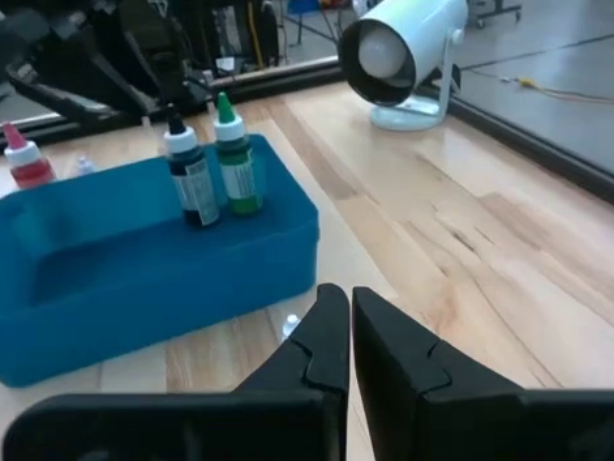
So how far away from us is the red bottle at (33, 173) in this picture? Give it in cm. 40.6 cm
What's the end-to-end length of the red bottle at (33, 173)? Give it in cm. 6.2 cm
